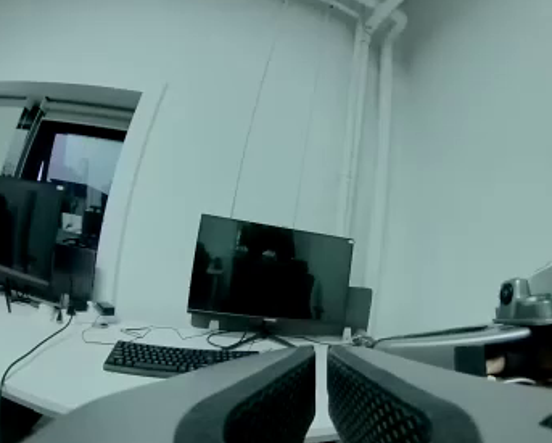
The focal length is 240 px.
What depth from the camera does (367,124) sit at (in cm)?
133.2

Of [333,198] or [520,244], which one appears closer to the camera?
[520,244]

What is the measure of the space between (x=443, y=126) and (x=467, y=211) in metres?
0.474

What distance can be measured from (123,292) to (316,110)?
4.428 ft

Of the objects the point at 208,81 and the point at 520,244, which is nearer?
the point at 520,244

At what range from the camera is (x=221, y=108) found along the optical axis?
1.196 m

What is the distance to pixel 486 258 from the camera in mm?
700

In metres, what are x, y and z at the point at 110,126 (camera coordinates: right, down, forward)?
(-0.967, -0.538, 1.259)

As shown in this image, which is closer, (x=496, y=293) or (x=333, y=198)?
(x=496, y=293)

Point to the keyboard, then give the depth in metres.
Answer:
(166, 360), 0.619 metres

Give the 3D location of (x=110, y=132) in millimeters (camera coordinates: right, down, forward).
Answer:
(-992, -515, 1300)

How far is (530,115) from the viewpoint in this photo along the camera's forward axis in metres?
0.553

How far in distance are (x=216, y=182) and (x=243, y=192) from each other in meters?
0.137

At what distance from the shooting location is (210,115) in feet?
3.878

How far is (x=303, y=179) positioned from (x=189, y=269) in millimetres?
707

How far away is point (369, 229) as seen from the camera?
4.028 feet

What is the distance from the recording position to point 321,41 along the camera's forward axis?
53.93 inches

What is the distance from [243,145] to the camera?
3.940ft
